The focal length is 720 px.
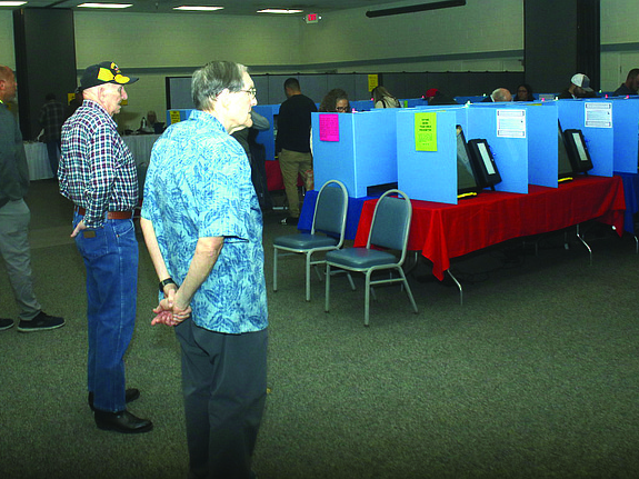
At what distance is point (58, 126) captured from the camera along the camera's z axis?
38.1ft

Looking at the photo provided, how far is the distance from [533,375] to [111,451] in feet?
6.14

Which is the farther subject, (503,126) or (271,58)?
(271,58)

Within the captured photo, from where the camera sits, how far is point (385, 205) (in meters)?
4.34

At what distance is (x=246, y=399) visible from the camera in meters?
1.97

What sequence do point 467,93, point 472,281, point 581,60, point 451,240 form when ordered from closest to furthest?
point 451,240
point 472,281
point 581,60
point 467,93

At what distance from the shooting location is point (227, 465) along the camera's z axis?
1.99m

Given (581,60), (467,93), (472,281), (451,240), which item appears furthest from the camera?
(467,93)

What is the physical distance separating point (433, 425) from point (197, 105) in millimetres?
1611

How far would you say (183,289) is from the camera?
1873 mm

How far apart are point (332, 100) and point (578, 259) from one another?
8.28ft

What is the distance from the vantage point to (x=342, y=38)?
1660 centimetres

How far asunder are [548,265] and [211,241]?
4.12m

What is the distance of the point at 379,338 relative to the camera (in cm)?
390

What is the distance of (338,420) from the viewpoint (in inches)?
114

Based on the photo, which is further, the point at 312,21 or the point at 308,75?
the point at 312,21

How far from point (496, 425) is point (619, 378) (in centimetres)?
80

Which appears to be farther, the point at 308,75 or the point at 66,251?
the point at 308,75

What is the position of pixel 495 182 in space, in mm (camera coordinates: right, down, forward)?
(1167, -377, 4779)

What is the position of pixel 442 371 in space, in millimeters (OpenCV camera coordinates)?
(582, 624, 3398)

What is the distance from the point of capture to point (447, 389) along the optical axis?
3.18 metres

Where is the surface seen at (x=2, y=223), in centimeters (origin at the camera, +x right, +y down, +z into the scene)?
(-169, -8, 388)

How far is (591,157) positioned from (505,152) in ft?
3.82
